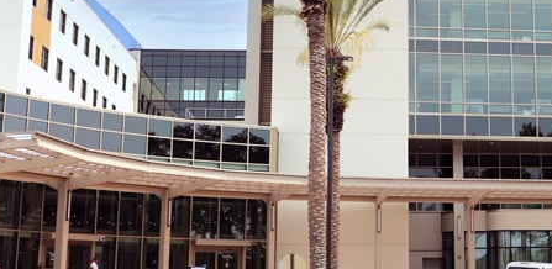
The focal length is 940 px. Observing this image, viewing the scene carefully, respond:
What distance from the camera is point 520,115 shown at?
47.8 meters

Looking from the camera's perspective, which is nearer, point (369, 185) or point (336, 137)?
point (336, 137)

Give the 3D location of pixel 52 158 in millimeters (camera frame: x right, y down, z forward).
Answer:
(-7516, 793, 32899)

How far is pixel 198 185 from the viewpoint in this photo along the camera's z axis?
41.8 metres

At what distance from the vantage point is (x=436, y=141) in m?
49.9

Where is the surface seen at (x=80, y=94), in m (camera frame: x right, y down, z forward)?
(-11.68, -2.46, 58.19)

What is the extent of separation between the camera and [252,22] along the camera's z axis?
53.2 m

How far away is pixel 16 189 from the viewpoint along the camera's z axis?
4101 centimetres

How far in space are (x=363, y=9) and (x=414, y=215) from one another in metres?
20.8

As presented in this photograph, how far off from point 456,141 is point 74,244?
1999cm

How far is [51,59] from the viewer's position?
169ft

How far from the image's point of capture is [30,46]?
4815cm

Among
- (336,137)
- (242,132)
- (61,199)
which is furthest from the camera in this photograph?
(242,132)

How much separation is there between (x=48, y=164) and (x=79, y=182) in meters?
5.66

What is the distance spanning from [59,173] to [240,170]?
982 centimetres

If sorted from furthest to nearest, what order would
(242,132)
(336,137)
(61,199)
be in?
(242,132) > (61,199) > (336,137)

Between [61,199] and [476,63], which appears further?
[476,63]

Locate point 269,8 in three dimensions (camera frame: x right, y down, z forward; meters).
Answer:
(-0.21, -4.57, 33.86)

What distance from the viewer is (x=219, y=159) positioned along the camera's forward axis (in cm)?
4665

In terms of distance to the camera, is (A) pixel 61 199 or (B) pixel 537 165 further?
(B) pixel 537 165

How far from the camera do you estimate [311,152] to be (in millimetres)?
21425

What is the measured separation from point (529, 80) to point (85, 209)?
23022mm

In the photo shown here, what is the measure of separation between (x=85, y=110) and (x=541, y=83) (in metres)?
22.9
